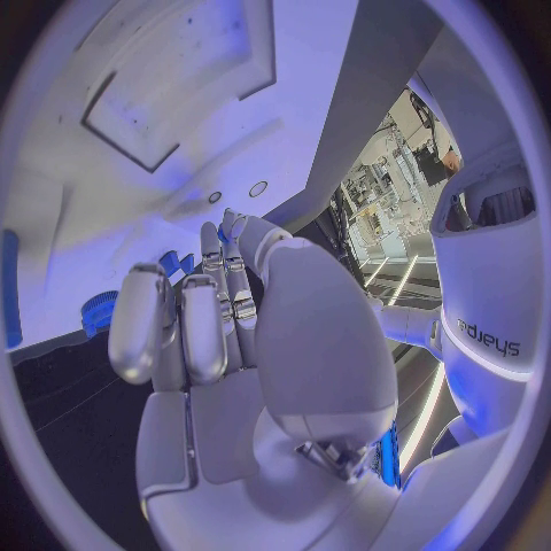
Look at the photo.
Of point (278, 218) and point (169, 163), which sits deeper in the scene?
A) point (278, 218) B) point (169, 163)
A)
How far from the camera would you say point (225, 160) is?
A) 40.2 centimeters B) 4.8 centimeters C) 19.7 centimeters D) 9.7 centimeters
D)
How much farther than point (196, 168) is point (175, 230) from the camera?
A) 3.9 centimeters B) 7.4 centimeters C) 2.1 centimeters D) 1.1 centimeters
A)
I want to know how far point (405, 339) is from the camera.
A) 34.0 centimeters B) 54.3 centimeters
A)
